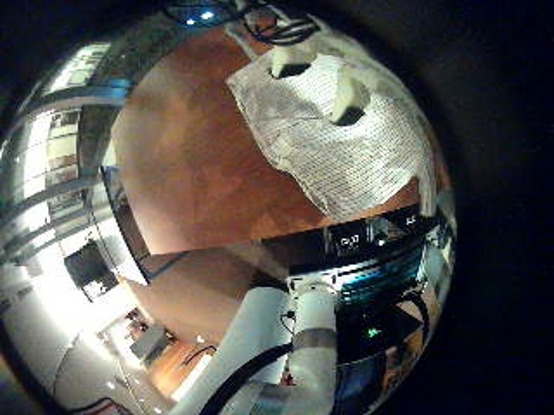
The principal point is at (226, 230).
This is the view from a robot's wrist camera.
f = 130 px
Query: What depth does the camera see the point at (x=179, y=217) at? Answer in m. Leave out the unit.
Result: 0.32
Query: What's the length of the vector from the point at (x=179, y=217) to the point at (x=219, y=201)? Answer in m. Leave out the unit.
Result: 0.13
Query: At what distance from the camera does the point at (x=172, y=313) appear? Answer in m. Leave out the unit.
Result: 2.88
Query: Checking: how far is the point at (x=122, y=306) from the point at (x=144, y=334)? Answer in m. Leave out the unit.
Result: 2.12
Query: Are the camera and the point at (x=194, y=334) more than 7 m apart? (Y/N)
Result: N
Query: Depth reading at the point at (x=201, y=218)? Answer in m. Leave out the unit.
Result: 0.29
